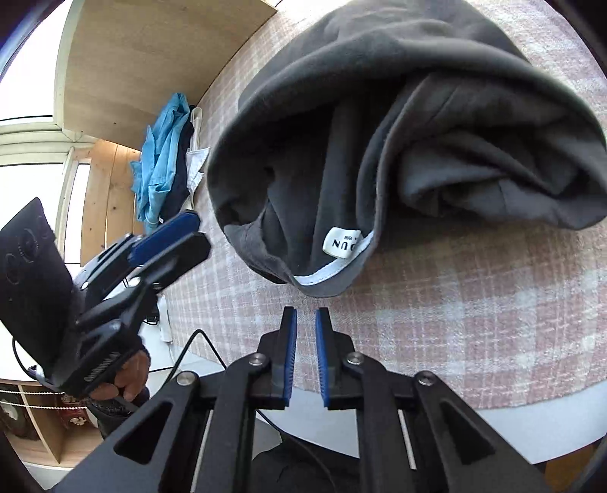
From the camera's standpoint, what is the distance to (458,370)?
10.5cm

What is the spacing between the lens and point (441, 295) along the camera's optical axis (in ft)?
0.389

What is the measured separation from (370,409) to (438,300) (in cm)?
9.2

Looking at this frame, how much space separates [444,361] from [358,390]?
0.284 ft

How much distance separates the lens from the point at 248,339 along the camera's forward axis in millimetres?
228

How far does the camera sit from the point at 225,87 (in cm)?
33.1

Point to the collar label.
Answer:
[342,243]

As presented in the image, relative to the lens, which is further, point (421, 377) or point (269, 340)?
point (269, 340)

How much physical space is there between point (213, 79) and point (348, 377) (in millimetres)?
556

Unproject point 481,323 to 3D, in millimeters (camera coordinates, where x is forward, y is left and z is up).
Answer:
(101, -102, -41)

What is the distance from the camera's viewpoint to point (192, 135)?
1.267ft

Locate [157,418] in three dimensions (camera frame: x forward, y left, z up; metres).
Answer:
(0.046, 0.045, -0.050)

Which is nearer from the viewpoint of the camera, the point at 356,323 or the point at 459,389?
the point at 459,389

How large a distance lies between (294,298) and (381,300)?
0.246ft

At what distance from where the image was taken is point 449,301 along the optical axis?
11.5 centimetres

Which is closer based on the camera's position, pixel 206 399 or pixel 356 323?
pixel 206 399

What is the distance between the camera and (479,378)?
9.5 centimetres

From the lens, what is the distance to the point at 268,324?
0.680 feet
